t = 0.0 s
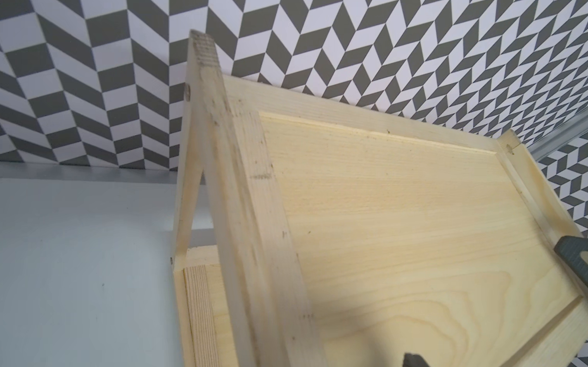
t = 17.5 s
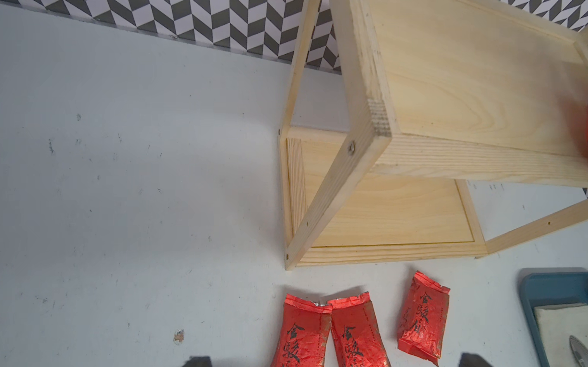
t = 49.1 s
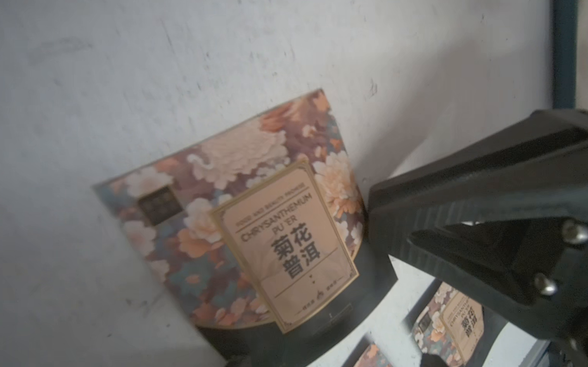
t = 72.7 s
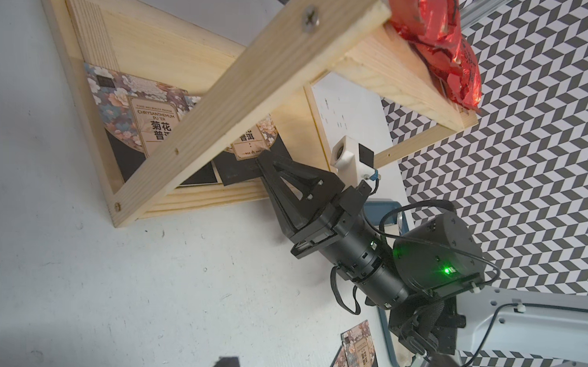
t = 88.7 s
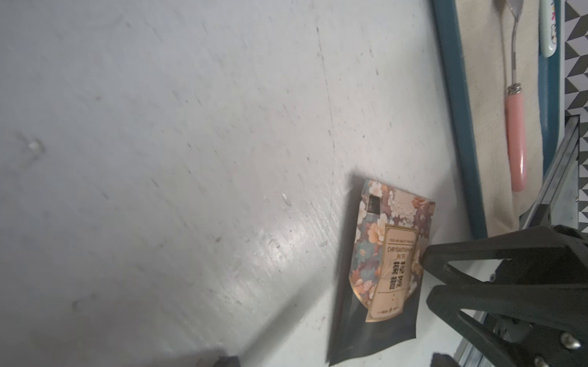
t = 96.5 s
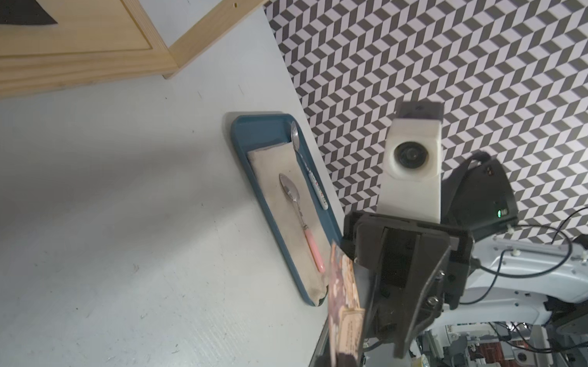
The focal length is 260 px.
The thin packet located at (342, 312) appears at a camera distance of 0.09 metres.
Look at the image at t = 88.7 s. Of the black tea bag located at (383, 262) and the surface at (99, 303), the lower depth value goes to the surface at (99, 303).
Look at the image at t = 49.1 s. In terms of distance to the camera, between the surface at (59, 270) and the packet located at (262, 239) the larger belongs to the packet located at (262, 239).
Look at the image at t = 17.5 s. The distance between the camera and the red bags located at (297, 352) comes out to 0.25 metres.
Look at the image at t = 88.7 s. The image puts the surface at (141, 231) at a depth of 0.08 metres.
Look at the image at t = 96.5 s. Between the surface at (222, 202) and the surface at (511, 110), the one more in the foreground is the surface at (222, 202).
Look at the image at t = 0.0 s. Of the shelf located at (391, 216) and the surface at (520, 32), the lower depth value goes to the shelf located at (391, 216).
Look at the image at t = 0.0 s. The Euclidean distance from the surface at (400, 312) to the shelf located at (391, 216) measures 0.05 metres.
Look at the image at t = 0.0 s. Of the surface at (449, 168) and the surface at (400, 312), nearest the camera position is the surface at (400, 312).
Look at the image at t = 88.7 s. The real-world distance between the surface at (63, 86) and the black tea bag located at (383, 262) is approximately 0.14 metres.
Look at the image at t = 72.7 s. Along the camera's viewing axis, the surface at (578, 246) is 0.51 metres out.
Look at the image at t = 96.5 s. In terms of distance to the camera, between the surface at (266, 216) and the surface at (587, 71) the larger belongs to the surface at (587, 71).
